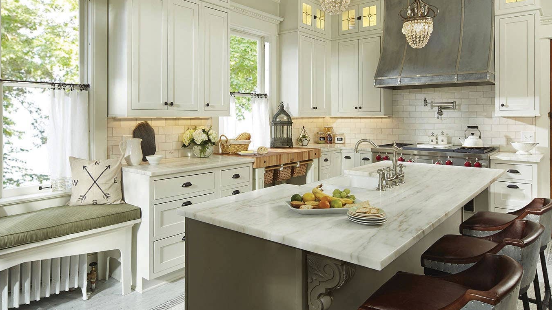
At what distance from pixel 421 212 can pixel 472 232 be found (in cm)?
94

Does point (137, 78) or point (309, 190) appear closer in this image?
point (309, 190)

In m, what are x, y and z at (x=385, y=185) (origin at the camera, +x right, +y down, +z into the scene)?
(0.70, 0.20, 2.62)

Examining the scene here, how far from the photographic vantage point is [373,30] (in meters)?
5.73

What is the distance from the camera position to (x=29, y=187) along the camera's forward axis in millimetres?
3092

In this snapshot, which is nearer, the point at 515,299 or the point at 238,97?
the point at 515,299

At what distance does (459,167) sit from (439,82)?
1.69 m

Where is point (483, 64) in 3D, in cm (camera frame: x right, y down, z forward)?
(236, -104, 473)

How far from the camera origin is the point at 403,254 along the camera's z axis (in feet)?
7.80

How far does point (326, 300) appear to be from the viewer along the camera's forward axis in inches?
63.0

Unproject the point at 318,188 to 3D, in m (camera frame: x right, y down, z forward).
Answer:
(0.24, 0.19, 2.33)

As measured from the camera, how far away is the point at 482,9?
490 cm

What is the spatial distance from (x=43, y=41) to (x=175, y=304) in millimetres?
2384

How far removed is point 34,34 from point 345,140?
15.1 feet

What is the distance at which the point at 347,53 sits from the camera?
5.96 m

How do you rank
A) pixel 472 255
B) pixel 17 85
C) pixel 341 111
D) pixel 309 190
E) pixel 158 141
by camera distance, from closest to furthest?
pixel 472 255 → pixel 309 190 → pixel 17 85 → pixel 158 141 → pixel 341 111

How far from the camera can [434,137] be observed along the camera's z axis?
17.8 ft

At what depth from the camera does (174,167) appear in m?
3.38

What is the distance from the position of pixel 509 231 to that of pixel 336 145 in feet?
12.9

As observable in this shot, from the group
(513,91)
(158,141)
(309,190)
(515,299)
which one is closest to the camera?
(515,299)

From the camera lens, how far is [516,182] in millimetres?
4542

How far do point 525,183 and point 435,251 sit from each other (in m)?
2.96

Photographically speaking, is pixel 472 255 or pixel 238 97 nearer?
pixel 472 255
